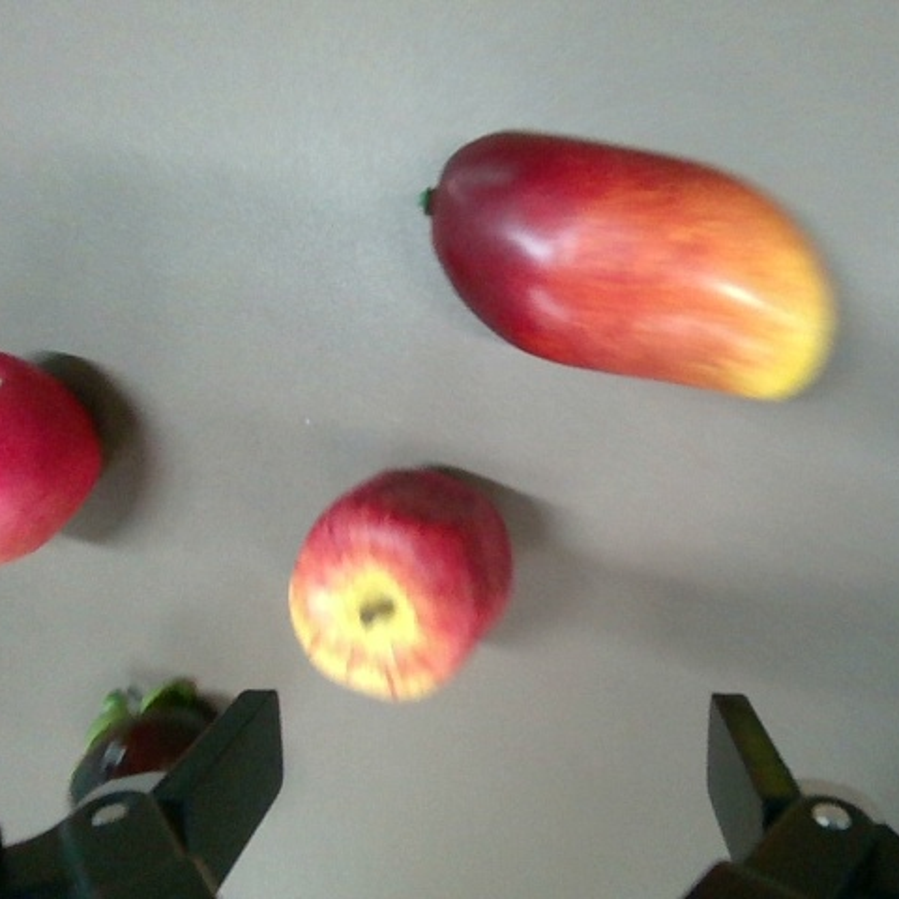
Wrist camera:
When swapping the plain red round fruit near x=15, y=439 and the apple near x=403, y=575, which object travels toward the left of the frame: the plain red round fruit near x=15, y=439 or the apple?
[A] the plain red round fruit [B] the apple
B

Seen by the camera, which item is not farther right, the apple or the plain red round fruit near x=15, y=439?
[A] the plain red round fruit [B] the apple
A

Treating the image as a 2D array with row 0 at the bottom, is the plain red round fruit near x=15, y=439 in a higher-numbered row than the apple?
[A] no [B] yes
B

